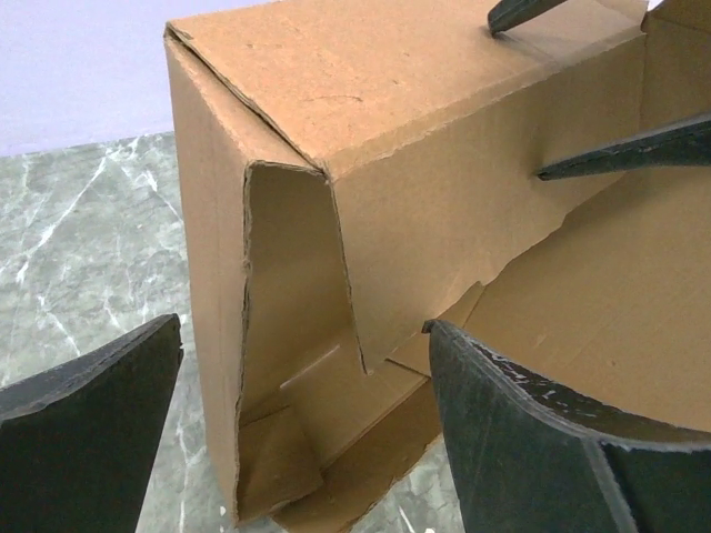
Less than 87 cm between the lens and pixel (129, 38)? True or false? True
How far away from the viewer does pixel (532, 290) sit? Roughly 33 cm.
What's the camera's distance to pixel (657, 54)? Its depth is about 20 cm.
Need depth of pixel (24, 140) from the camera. That's 44 cm.
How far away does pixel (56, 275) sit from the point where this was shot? 36 cm.
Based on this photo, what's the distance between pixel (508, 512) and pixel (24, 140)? It comes to 52 cm.
